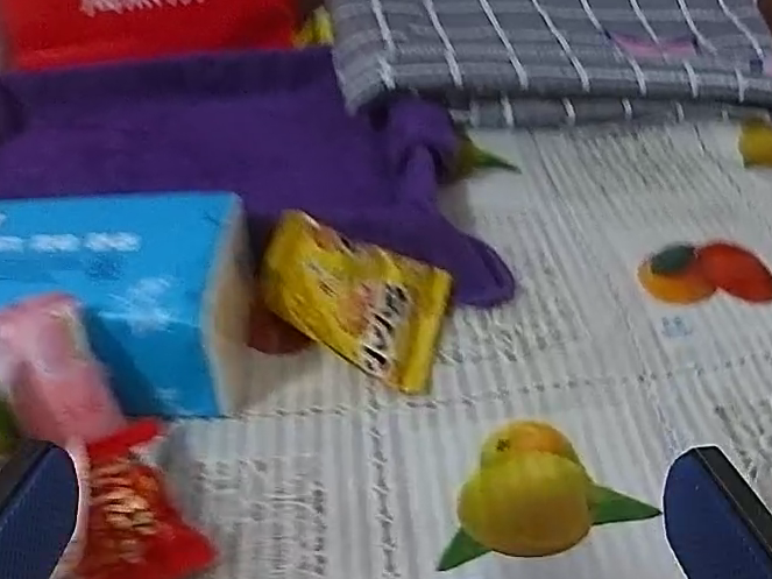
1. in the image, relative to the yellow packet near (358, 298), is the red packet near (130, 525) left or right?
left
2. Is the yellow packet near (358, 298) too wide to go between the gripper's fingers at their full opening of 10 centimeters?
nope
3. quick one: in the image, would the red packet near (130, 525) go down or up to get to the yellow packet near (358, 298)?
up
